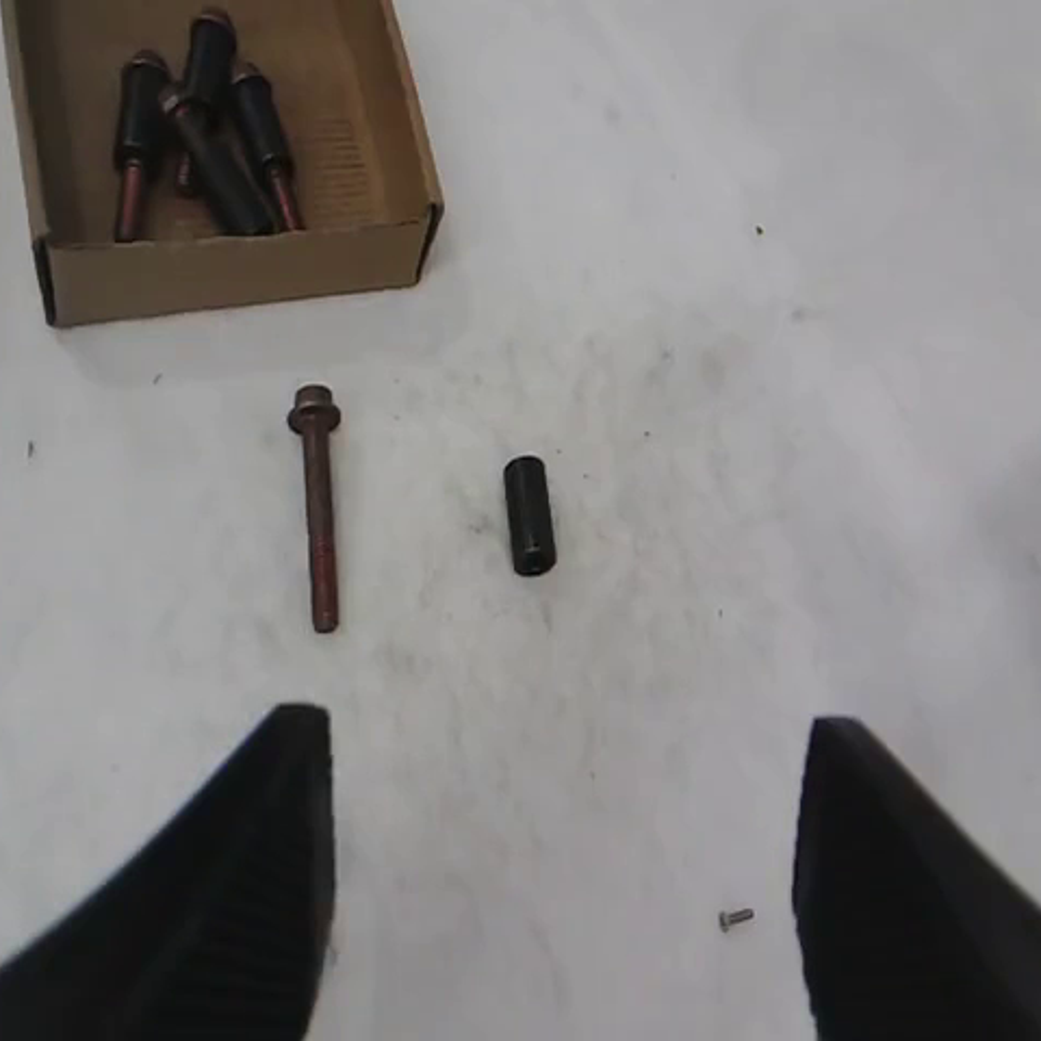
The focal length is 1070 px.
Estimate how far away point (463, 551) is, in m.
0.360
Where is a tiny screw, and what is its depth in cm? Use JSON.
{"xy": [738, 918], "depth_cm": 33.6}
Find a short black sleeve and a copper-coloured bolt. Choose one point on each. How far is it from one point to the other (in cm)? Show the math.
Short black sleeve: pixel (532, 517), depth ≈ 34.5 cm
Copper-coloured bolt: pixel (317, 510), depth ≈ 32.6 cm
Difference in the image plane ≈ 6.5 cm
Depth difference = 34.5 − 32.6 = 1.9 cm
Total distance = √(difference in the image plane² + depth difference²) = √(6.5² + 1.9²) = 6.8 cm
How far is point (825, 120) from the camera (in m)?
0.488
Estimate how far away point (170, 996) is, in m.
0.074
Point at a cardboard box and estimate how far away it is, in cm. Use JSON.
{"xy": [228, 265], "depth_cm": 34.5}
